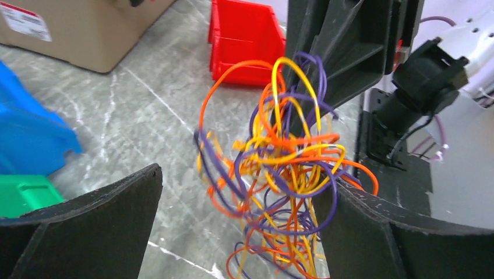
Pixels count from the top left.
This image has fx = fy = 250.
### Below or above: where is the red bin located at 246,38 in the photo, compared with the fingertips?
Above

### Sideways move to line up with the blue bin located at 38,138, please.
Left: 18.3 centimetres

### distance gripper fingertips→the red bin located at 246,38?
44.7 centimetres

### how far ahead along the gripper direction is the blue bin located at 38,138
6.2 centimetres

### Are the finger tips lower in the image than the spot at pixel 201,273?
No

